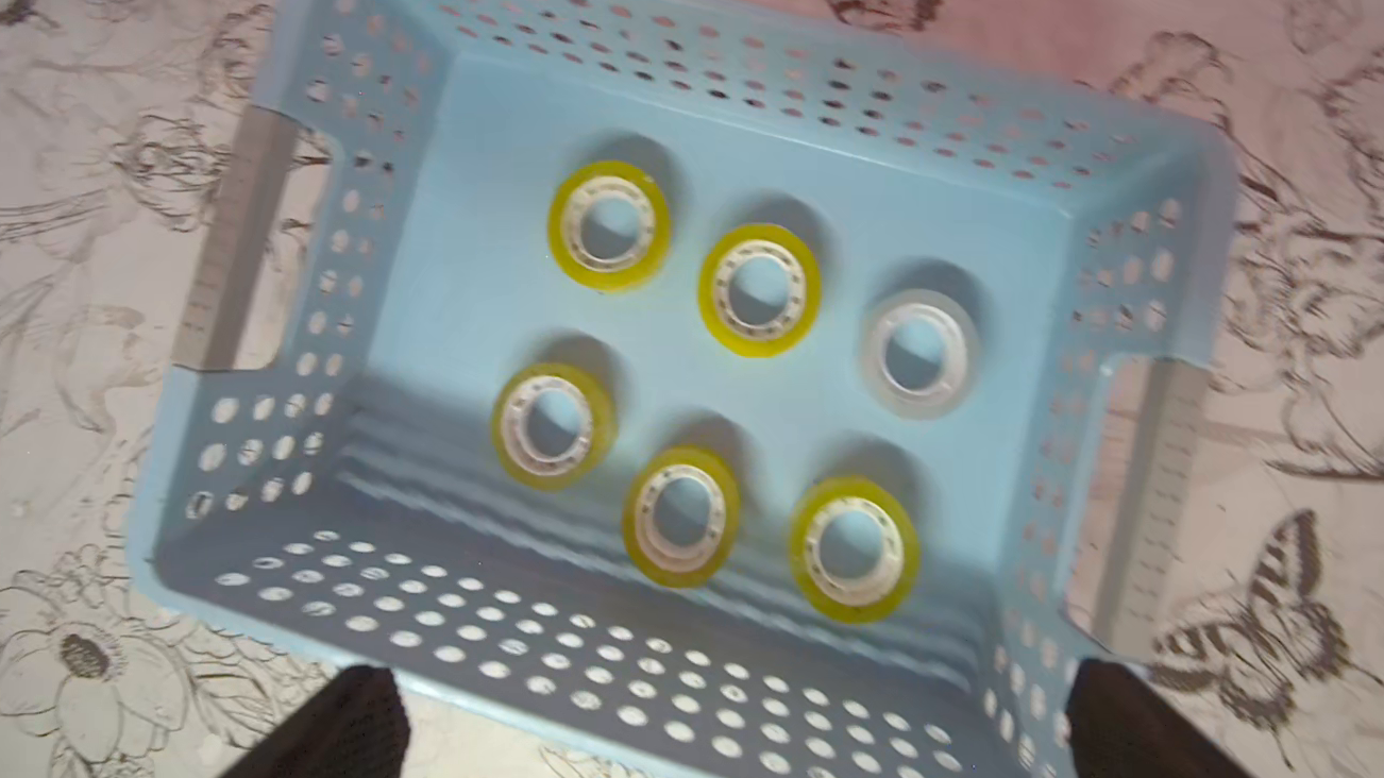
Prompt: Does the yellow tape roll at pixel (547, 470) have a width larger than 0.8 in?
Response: yep

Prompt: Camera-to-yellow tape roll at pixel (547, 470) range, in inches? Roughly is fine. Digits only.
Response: 11

